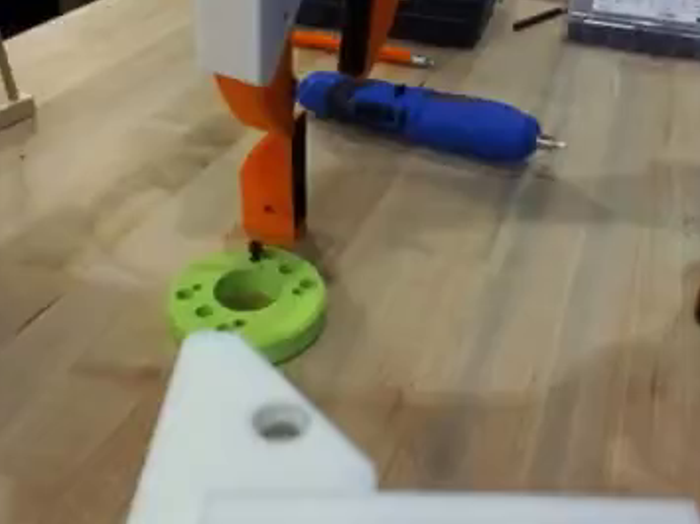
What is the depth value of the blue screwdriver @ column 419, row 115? 0.561 meters
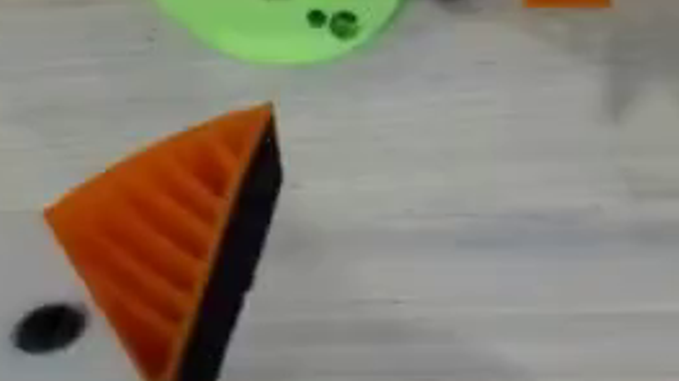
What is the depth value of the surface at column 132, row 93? 0.340 meters
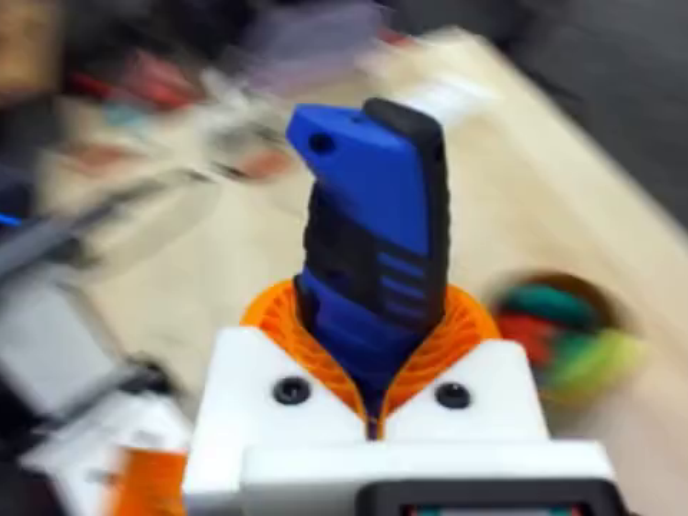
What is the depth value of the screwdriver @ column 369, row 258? 0.162 meters
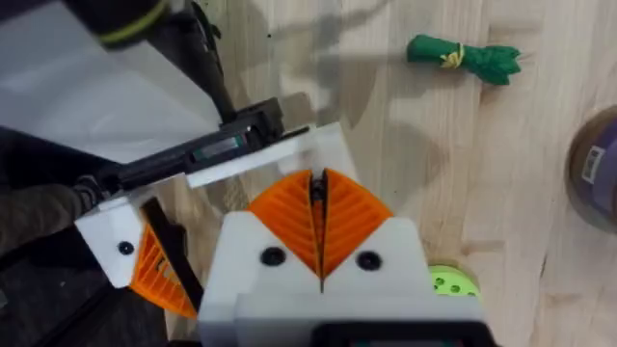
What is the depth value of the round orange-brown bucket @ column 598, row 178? 0.300 meters
